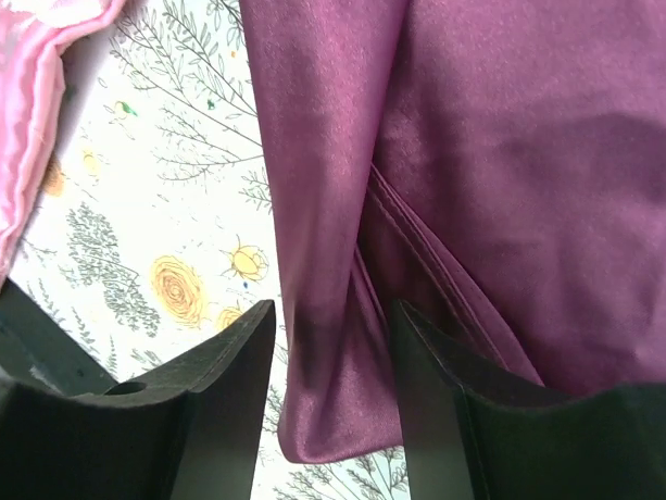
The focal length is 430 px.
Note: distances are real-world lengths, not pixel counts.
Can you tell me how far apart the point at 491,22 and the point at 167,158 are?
138 millimetres

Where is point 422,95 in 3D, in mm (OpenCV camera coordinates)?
(26, -45, 124)

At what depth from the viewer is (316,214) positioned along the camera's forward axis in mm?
130

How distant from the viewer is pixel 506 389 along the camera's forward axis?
0.238 ft

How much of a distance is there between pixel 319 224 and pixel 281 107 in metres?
0.04

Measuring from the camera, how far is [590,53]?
0.335 ft

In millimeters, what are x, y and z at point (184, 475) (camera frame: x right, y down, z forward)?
(-22, 34, 63)

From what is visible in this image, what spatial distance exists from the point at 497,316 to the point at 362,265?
4.7cm

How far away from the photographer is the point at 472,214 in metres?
0.13

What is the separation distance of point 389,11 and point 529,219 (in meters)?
0.07

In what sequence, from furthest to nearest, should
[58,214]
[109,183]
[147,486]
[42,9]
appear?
[58,214], [109,183], [42,9], [147,486]

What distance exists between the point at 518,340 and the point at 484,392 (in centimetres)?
7.2

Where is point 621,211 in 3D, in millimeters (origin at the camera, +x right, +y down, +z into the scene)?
(75, -10, 109)

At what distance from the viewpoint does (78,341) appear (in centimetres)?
28.9

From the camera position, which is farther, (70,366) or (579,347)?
(70,366)

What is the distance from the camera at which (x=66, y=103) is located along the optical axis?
0.21 m

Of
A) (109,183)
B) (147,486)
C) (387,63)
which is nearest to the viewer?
(147,486)

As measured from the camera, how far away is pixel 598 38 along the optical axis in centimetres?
10.0

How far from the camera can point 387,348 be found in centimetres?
15.5

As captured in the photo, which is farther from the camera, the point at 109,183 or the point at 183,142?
the point at 109,183

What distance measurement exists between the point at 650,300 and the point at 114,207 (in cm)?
22.6

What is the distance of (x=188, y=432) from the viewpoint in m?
0.06

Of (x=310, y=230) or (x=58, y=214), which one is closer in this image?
(x=310, y=230)
